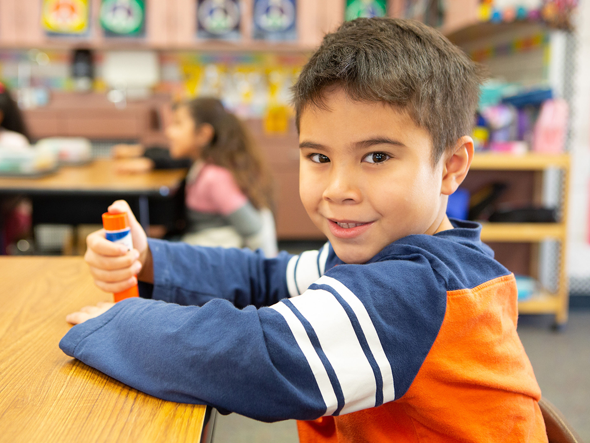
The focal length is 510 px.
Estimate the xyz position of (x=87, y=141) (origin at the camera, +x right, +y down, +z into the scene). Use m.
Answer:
(-1.50, -0.58, 3.66)

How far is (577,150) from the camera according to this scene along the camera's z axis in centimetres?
246

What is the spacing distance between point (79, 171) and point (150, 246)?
1.61 meters

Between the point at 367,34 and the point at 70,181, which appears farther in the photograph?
the point at 70,181

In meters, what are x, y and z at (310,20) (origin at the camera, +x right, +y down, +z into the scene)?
(0.11, -1.53, 3.85)

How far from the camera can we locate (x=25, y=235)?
2.99 metres

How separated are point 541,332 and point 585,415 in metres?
0.71

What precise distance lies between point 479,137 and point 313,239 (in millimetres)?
1771

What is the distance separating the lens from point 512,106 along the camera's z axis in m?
2.34

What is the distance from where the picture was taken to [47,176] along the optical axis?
6.50 feet

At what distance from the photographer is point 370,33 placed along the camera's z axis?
2.13ft

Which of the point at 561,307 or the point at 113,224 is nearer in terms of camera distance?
the point at 113,224

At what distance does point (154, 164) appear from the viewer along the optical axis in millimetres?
2403

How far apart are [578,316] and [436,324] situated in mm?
2397

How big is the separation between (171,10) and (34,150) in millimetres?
2208

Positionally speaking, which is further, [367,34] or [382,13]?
[382,13]

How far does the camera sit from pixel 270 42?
153 inches

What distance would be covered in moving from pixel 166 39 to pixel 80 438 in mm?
3860

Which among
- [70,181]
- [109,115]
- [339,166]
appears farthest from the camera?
[109,115]

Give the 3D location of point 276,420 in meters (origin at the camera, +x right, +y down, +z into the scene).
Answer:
(-0.02, 0.19, 0.49)

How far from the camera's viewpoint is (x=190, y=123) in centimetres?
231

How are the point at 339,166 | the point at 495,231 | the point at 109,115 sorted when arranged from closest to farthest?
the point at 339,166 → the point at 495,231 → the point at 109,115

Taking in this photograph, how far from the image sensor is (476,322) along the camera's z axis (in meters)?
0.56
